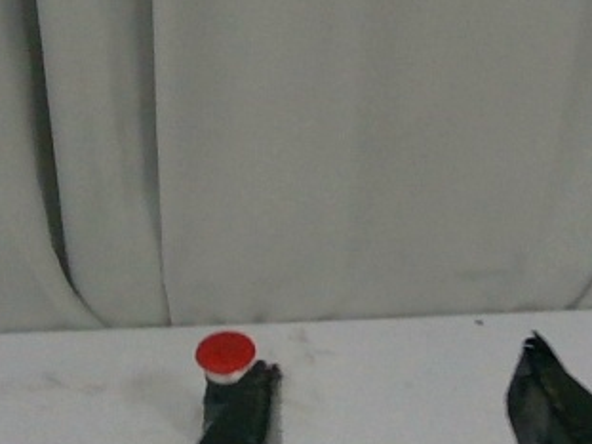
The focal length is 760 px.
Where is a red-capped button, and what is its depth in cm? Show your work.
Position in the image: (225, 353)
Opposite edges: (206, 372), (244, 334)
Span in the image = sqrt((244 - 206)^2 + (372 - 334)^2) = 54 px
Actual span ≈ 3.4 cm
Distance = focal length * actual span / span in the image = 760 * 3.4 / 54 = 47.9 cm
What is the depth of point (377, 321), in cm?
61.3
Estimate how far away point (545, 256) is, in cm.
57.3
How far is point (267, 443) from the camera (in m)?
0.08
